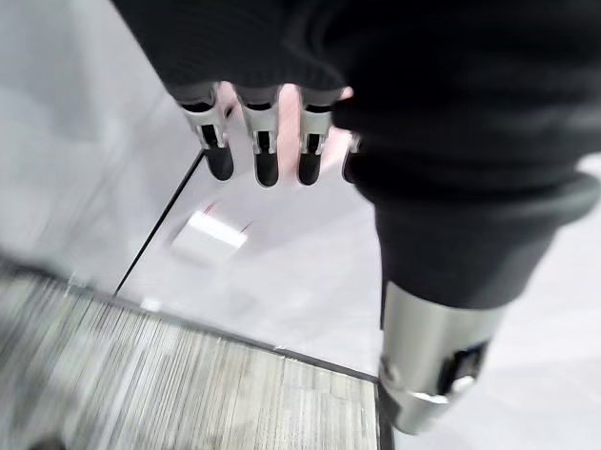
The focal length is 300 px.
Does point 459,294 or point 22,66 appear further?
point 22,66

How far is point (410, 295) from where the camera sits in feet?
0.27

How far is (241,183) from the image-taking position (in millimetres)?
366

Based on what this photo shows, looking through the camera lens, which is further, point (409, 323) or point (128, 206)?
point (128, 206)

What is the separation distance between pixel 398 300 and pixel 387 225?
0.088ft

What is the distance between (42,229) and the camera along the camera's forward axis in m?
0.48

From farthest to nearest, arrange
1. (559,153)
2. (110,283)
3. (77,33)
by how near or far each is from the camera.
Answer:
(110,283) > (77,33) > (559,153)

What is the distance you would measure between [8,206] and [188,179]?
0.30 meters

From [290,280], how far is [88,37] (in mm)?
406

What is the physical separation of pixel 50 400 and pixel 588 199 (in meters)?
0.73

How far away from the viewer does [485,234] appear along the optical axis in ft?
0.20

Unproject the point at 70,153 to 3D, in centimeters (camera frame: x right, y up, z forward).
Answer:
(-26.8, 8.3, 35.8)

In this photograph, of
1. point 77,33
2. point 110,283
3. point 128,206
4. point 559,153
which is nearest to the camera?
point 559,153

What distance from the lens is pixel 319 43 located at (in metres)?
0.08

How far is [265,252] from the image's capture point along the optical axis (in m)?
0.47

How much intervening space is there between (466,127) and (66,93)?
14.70 inches

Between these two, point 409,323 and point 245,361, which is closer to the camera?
point 409,323

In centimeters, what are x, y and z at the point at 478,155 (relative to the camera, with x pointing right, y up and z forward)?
(3.3, 1.3, 5.5)

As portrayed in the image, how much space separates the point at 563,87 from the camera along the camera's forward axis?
0.05 m

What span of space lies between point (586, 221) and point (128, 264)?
687 millimetres

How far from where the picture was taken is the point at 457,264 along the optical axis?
69 mm

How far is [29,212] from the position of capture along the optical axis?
0.45 meters

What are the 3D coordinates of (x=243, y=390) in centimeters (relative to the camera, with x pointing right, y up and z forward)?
(-14.2, -41.0, 71.7)
